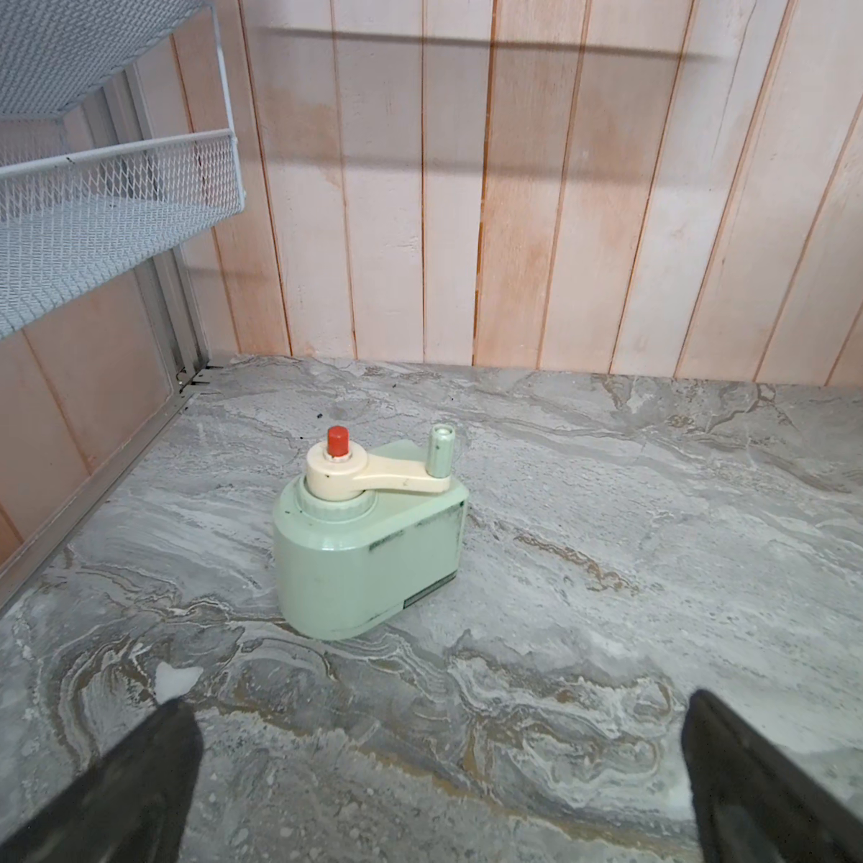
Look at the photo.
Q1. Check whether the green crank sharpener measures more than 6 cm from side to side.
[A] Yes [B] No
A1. [A] Yes

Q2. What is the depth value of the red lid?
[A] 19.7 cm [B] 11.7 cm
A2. [A] 19.7 cm

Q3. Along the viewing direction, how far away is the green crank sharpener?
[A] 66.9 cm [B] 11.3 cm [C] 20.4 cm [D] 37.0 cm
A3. [C] 20.4 cm

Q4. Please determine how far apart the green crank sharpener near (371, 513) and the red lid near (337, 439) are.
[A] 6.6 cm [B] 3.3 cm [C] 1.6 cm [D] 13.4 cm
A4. [B] 3.3 cm

